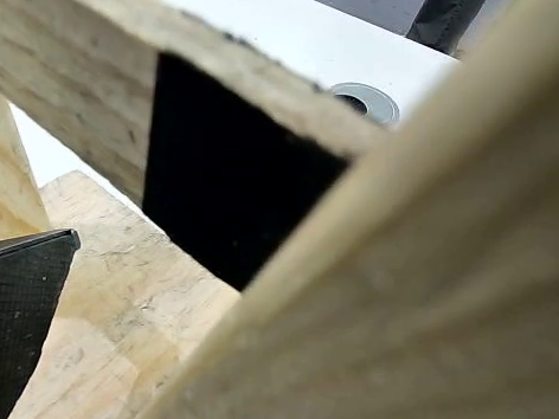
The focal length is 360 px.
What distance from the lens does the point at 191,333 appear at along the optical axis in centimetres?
14.1

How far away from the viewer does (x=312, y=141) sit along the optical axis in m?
0.03

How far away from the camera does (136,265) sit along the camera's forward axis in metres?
0.15

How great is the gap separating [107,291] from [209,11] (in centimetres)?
31.2

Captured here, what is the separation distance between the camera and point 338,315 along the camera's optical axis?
3.7 centimetres

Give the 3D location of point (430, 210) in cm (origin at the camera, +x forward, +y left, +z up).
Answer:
(3.2, -1.3, 0.0)

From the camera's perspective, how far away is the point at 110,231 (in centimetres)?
15.8

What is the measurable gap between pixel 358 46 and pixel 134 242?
30.0 cm

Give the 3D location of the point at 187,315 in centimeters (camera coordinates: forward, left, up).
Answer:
(14.4, 3.8, -4.3)

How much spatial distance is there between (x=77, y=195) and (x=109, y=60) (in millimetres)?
151

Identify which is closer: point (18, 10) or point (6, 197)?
point (18, 10)

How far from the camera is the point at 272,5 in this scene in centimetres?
38.3

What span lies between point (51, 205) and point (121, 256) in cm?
4.4

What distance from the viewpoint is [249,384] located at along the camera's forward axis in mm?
48

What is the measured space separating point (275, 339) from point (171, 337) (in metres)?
0.11

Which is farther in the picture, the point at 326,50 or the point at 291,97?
the point at 326,50

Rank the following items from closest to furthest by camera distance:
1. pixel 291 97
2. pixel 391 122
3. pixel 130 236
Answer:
1. pixel 291 97
2. pixel 130 236
3. pixel 391 122

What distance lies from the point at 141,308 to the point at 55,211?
0.210 feet

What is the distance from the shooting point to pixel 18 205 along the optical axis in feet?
0.42

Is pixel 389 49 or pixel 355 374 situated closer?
pixel 355 374

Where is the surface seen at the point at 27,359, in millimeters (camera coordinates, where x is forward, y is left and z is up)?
(72, 53, -31)

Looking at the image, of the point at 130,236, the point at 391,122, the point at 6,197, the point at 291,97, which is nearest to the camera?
the point at 291,97

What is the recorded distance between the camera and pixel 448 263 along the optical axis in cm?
3.3
